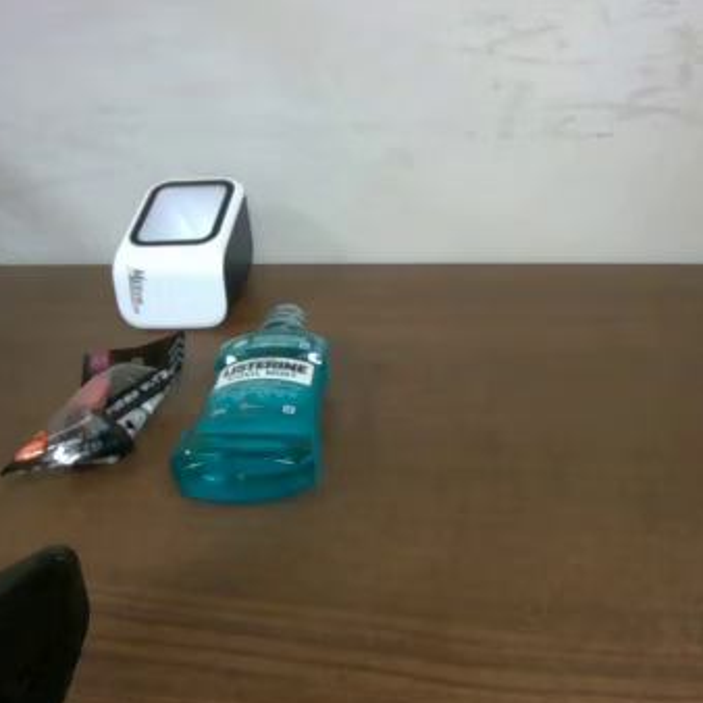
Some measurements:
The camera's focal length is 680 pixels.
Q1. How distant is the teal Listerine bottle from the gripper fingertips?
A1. Looks like 0.272 m.

